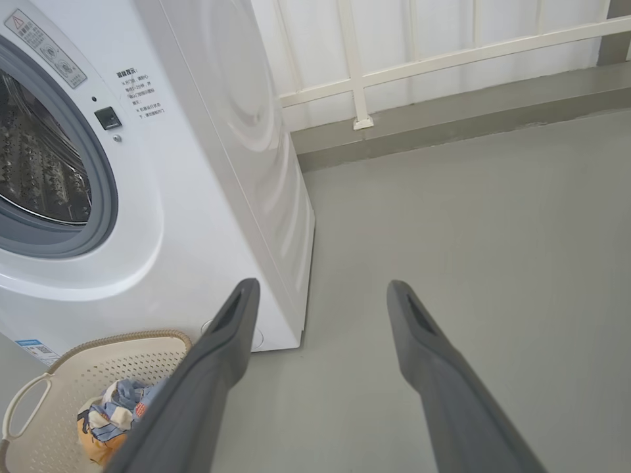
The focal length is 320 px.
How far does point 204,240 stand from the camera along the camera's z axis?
42.0cm

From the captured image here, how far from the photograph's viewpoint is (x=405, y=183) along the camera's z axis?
92.9cm

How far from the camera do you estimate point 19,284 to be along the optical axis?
513mm

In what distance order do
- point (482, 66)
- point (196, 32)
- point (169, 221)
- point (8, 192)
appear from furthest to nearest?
1. point (482, 66)
2. point (8, 192)
3. point (169, 221)
4. point (196, 32)

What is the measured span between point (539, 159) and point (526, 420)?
703mm

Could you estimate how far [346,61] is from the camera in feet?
3.35

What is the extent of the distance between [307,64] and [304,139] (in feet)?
0.80

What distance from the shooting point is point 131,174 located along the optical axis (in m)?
0.38

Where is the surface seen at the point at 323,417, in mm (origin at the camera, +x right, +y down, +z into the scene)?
(12, 267, 478)

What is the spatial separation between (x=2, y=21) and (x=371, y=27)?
0.92m

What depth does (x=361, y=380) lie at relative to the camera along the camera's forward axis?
0.51m

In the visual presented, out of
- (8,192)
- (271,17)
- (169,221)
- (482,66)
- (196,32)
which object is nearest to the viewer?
(196,32)

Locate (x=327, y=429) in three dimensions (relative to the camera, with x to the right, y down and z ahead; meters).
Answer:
(0.017, 0.276, 0.464)

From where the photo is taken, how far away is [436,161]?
38.69 inches

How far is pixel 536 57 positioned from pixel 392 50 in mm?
497

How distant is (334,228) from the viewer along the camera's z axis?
0.84 meters

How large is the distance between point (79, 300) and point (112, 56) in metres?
0.40

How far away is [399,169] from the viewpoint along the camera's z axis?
1.00 m

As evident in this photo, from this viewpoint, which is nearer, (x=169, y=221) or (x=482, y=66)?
(x=169, y=221)

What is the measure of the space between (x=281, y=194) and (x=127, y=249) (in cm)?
26.5

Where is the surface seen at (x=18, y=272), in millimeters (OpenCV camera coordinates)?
(-474, 58, 505)

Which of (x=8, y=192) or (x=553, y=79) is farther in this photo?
(x=553, y=79)

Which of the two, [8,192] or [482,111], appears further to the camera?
[482,111]
